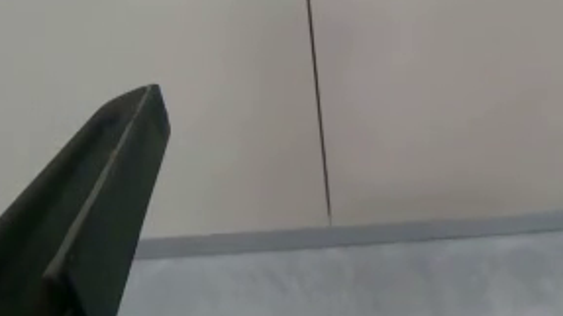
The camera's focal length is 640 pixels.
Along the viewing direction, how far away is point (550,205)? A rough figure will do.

74 centimetres

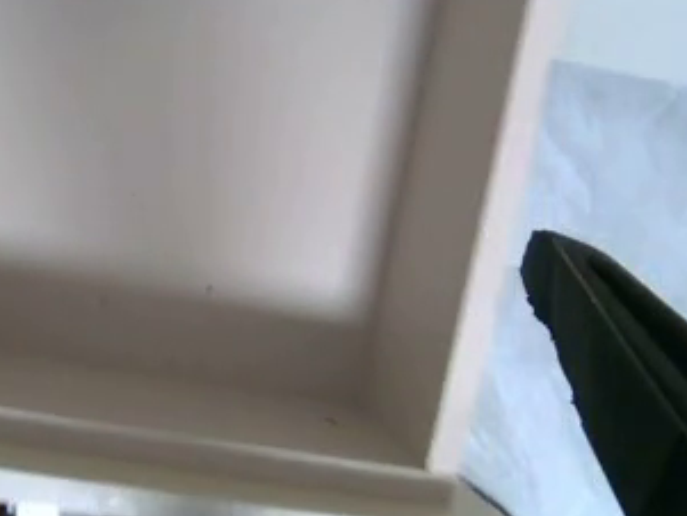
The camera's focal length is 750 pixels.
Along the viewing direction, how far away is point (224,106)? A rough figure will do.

52 centimetres

